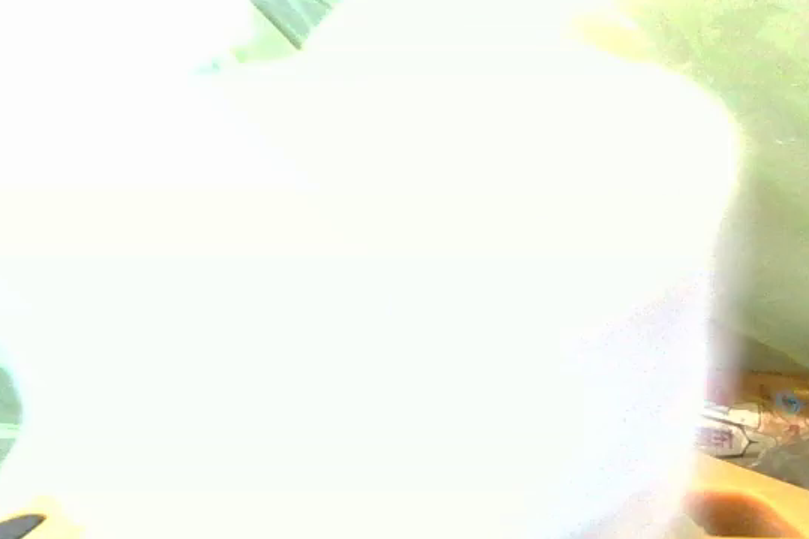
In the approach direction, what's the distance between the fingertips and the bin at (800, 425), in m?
around 0.120 m
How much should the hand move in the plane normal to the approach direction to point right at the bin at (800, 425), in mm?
153 mm right, then 110 mm down
